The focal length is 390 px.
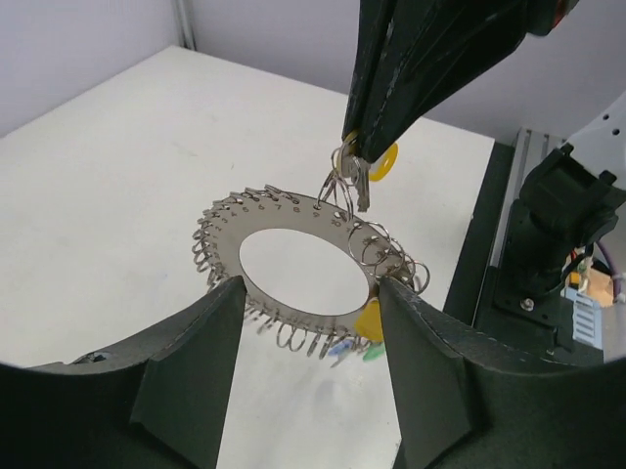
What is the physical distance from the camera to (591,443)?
41 mm

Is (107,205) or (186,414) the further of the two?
(107,205)

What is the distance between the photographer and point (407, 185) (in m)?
0.568

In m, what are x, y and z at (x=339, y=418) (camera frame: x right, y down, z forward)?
(0.023, 0.163, 0.349)

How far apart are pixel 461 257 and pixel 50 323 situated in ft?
1.557

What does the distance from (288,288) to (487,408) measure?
0.385m

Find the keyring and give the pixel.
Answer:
(226, 249)

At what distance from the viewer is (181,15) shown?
81.5 cm

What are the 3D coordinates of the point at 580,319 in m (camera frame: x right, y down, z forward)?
(0.300, 0.090, 0.430)

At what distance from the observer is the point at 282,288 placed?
436 millimetres

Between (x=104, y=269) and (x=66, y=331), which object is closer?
(x=66, y=331)

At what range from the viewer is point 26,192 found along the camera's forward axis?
515 millimetres

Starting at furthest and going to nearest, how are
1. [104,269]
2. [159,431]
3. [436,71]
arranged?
[104,269], [436,71], [159,431]

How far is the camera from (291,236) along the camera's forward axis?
0.489 m

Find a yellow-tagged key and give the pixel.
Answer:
[380, 164]

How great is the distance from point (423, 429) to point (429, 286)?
0.387 meters

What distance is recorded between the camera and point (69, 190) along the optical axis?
1.715 ft

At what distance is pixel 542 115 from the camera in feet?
2.161

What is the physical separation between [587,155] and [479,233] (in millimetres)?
177
